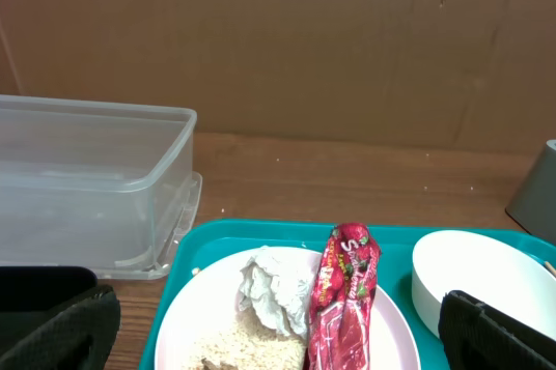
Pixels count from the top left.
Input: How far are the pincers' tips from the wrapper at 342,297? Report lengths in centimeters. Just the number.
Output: 16.9
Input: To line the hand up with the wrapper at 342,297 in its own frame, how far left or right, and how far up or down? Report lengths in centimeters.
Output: right 4.6 / down 11.3
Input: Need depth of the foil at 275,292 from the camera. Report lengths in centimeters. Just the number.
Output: 25.9
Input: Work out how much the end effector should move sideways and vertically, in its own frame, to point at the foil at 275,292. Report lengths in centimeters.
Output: left 0.4 / down 11.7
